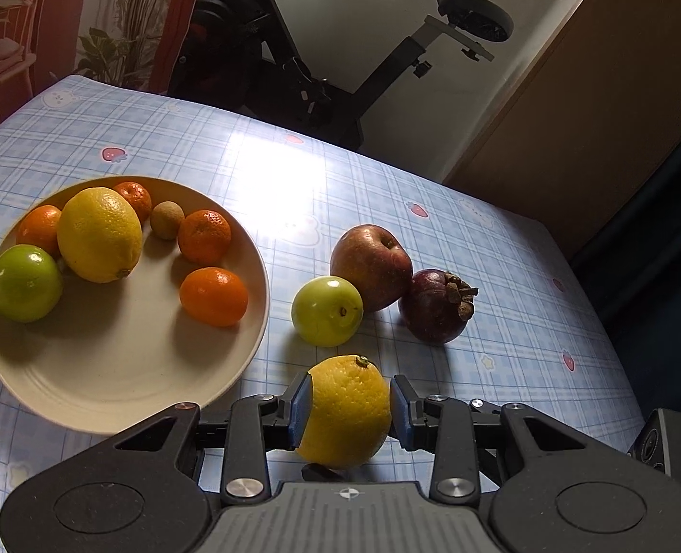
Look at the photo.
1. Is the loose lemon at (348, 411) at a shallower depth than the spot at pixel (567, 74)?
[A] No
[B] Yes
B
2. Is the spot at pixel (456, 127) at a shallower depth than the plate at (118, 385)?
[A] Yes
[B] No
B
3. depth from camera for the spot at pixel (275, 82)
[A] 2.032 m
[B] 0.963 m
B
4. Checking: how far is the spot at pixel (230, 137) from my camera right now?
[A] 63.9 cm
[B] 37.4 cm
B
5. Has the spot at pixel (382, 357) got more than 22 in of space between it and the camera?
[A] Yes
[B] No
B
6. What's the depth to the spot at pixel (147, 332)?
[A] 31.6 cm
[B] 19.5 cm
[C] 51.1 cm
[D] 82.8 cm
B
